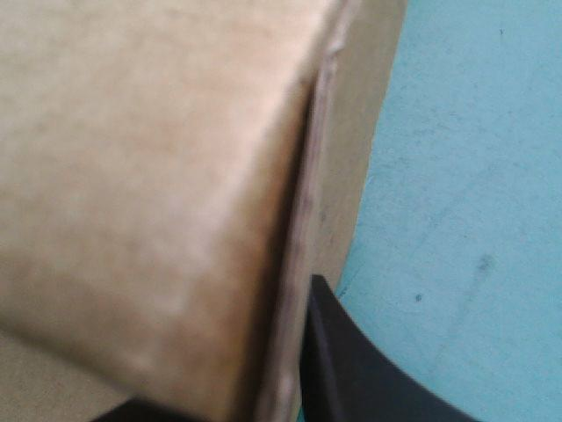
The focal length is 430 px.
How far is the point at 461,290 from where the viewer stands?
0.217m

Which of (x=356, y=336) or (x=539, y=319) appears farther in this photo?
(x=539, y=319)

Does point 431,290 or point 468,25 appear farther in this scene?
point 468,25

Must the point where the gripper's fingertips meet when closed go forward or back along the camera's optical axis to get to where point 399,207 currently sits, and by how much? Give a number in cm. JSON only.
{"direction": "forward", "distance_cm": 11.2}

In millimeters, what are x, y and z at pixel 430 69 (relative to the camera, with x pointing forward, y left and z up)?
(259, -89, 71)

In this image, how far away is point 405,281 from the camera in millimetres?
221

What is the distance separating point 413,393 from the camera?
68 mm

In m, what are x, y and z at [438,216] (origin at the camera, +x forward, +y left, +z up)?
(0.230, -0.084, -0.014)

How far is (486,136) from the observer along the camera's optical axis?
9.52 inches

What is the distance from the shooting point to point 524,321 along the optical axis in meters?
0.209

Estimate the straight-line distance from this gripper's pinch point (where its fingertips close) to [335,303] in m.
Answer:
0.025

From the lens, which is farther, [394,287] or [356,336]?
[394,287]

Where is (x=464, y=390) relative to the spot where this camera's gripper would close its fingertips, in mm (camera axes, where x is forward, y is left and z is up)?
(80, -84, -60)

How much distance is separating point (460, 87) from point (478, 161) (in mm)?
46

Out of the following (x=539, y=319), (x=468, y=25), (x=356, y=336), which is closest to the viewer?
(x=356, y=336)

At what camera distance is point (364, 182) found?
240 millimetres

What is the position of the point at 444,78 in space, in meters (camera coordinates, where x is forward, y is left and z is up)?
(0.256, -0.096, 0.065)

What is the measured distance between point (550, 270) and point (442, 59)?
0.131 metres

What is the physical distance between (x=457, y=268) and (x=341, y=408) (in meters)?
0.179

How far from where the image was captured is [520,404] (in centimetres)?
19.8

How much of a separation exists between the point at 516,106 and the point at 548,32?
0.054 metres

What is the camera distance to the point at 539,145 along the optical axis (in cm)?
23.7

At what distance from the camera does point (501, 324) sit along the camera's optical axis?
8.26 inches

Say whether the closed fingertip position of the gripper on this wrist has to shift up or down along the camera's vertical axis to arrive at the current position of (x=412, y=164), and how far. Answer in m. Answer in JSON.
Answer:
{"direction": "up", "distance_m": 0.046}

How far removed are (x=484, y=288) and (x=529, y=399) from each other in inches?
2.02

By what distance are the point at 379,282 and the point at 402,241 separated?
0.082ft

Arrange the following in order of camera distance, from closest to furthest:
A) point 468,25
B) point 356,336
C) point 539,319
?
point 356,336
point 539,319
point 468,25
